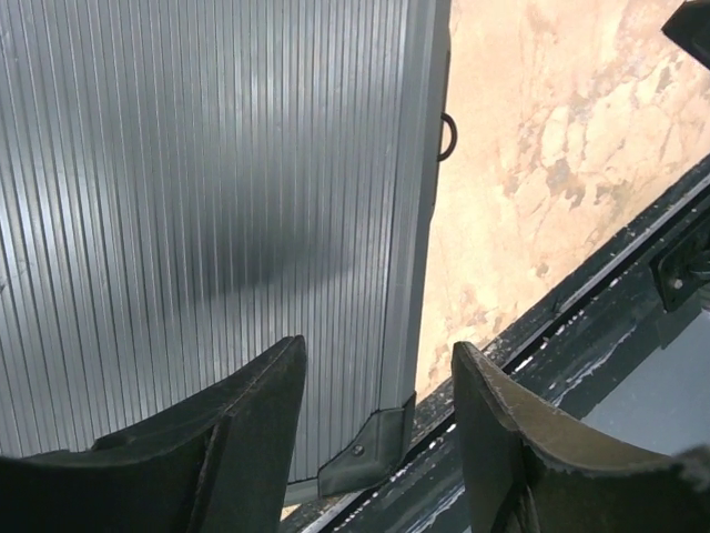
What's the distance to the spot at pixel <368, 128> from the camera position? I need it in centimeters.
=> 17.8 cm
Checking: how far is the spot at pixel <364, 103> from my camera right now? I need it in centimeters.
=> 17.5 cm
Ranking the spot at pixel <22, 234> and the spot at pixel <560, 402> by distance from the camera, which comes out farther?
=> the spot at pixel <560, 402>
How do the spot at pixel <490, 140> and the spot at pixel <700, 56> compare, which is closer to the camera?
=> the spot at pixel <700, 56>
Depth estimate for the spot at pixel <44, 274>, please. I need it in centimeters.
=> 15.5 cm
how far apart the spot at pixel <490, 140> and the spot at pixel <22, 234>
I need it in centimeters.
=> 26.5 cm
